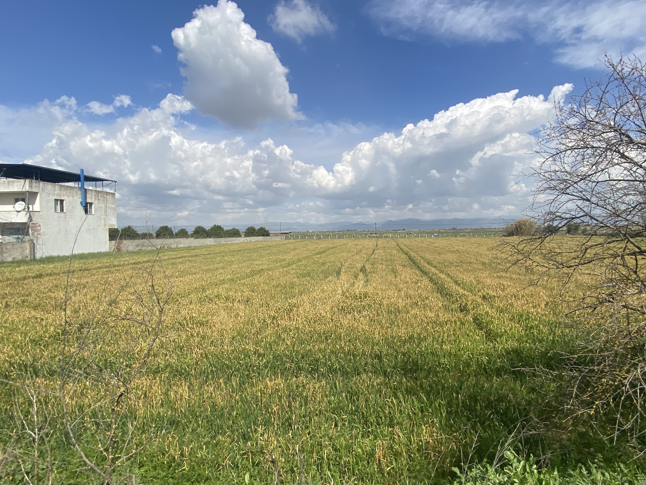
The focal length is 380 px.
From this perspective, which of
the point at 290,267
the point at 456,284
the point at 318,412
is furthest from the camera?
the point at 290,267

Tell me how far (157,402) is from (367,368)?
3.11 metres

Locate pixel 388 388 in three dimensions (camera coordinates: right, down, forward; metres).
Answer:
(0.95, 2.09, 5.33)

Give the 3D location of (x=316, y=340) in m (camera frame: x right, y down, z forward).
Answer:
(-0.12, 2.06, 7.96)

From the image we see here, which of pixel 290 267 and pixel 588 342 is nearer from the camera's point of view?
pixel 588 342

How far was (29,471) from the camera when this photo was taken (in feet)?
12.5

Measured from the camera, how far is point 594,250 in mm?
4741

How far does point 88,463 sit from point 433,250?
126 ft

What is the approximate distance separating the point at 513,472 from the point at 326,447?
6.01ft

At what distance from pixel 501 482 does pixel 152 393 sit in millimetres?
4593

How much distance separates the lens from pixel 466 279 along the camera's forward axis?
15.8 m

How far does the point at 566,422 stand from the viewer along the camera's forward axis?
13.0 feet

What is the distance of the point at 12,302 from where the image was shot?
1332 centimetres

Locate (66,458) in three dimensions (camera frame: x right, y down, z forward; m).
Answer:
(-2.51, 2.14, 3.96)

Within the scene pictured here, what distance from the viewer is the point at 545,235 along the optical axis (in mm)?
4309

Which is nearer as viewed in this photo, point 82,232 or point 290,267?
point 290,267

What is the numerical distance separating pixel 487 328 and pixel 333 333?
3.39 m

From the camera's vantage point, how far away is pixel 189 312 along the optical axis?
11094 millimetres

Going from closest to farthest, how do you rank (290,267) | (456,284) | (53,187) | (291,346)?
(291,346) → (456,284) → (290,267) → (53,187)

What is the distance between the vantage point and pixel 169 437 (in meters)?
4.22

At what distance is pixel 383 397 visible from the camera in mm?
5057

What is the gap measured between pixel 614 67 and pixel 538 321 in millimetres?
6038

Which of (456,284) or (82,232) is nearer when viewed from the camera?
(456,284)
